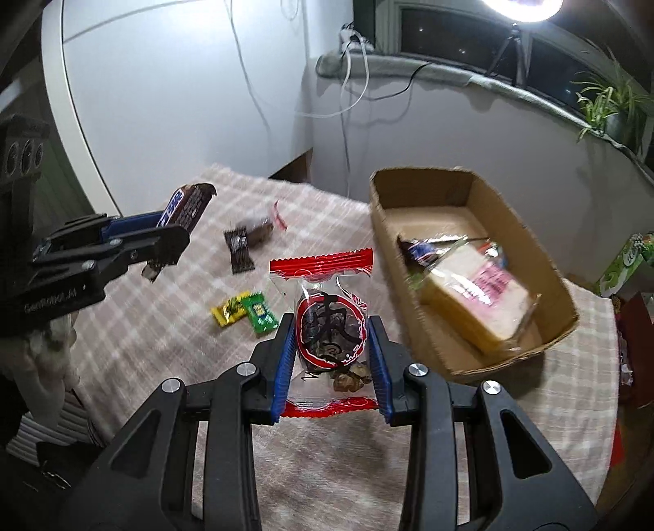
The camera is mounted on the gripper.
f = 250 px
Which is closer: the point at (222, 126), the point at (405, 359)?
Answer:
point at (405, 359)
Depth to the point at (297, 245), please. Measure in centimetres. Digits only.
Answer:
30.5
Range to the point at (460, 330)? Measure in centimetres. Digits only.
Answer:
20.1
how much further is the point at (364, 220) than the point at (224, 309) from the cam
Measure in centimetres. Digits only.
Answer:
9.6
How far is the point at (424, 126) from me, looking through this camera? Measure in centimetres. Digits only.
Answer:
56.0
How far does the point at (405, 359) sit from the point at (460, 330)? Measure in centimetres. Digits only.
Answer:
14.9
